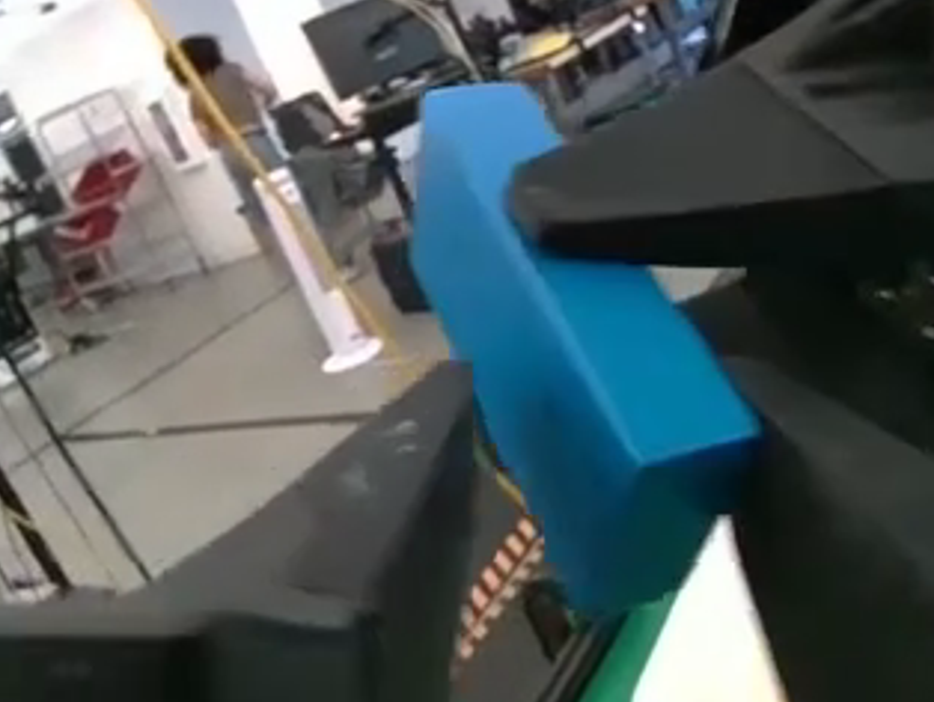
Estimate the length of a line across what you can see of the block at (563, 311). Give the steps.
Physical size ~ 5.9 cm
Endpoints: (454, 91), (686, 557)
Size in pixels = sqrt((686 - 454)**2 + (557 - 91)**2) = 521 px
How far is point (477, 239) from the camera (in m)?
0.110
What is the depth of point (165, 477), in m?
3.924
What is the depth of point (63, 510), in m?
3.595
